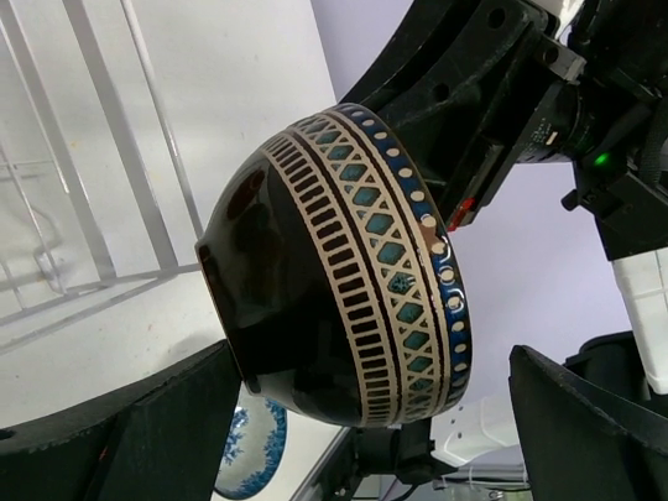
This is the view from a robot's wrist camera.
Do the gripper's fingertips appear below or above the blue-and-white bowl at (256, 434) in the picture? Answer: Above.
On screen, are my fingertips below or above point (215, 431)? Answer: Above.
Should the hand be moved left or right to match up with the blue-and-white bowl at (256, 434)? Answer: Left.
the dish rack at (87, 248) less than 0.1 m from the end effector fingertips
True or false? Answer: False.
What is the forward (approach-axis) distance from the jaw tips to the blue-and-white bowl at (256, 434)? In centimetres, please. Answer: 10.8 cm.
